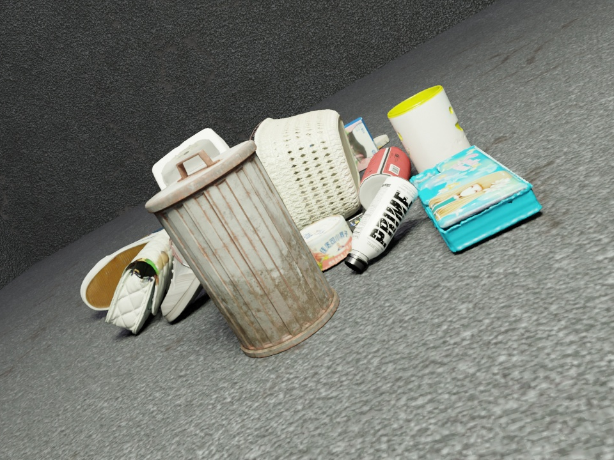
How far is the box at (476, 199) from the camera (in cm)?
65.7
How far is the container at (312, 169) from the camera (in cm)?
92.1
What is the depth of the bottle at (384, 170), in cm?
84.7
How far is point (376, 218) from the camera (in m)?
0.65
